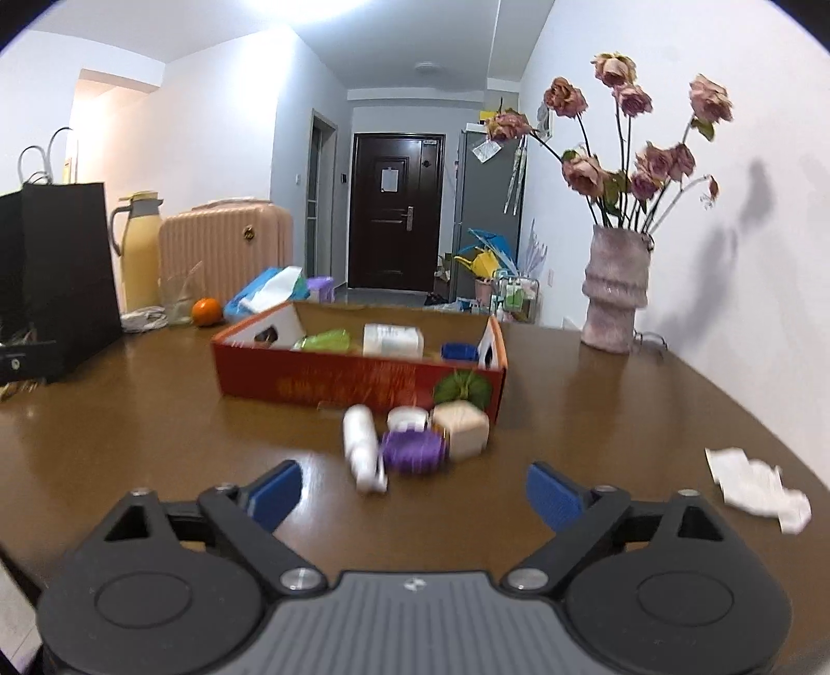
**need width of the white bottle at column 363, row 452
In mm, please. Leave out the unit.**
30

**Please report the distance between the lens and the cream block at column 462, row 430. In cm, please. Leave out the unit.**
33.9

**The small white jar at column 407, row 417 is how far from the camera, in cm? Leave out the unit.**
38.1

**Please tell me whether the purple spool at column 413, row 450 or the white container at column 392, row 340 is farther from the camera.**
white container

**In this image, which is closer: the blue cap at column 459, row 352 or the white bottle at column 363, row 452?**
white bottle

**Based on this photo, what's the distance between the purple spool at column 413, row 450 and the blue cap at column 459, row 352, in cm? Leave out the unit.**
27.4

